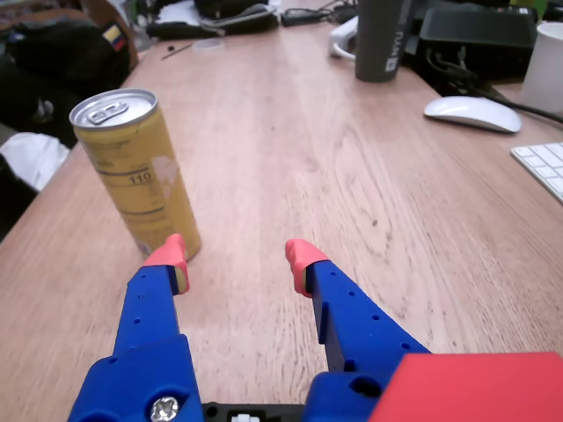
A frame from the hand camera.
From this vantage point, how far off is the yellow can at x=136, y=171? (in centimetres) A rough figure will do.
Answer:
About 19 centimetres
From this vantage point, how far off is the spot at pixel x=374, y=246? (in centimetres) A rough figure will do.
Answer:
About 25 centimetres
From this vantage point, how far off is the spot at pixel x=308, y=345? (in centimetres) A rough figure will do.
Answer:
About 20 centimetres
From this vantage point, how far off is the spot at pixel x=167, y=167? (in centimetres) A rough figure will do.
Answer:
About 20 centimetres
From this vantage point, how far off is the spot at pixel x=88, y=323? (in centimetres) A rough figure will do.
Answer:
About 23 centimetres
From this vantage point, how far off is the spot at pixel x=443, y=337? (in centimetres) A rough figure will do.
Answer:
About 20 centimetres
